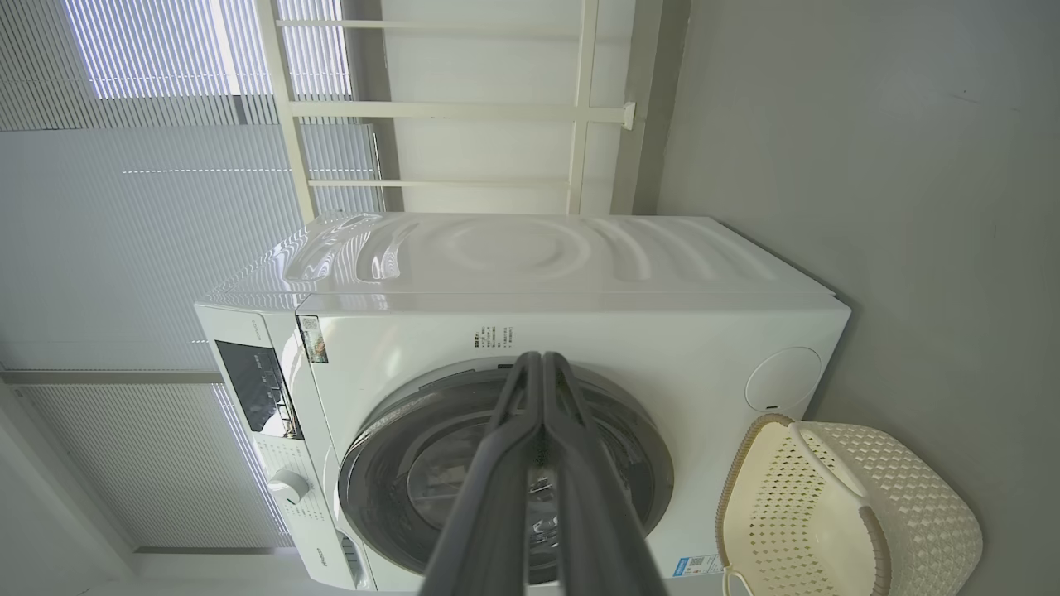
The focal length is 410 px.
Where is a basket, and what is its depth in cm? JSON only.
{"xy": [845, 522], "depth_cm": 52.6}
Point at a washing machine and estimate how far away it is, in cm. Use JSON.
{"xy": [377, 321], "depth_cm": 45.4}
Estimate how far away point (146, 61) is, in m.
1.009
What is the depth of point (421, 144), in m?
1.123
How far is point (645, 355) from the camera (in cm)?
49.5
